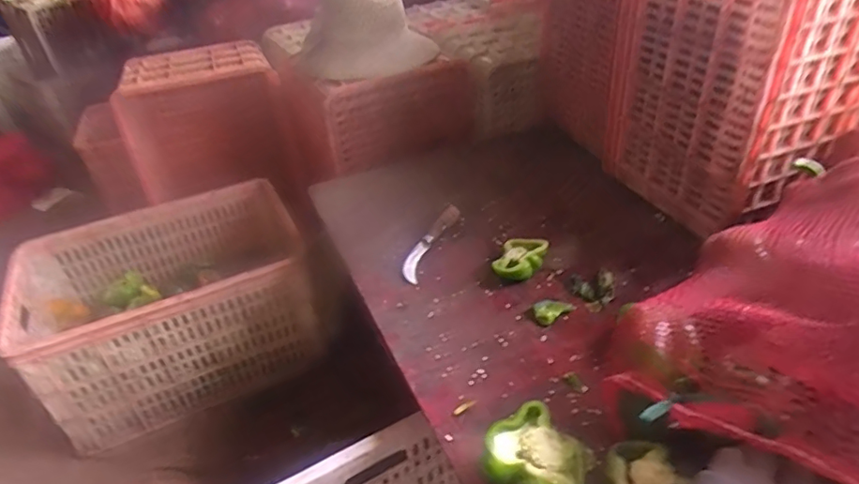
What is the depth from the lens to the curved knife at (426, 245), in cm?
89.0
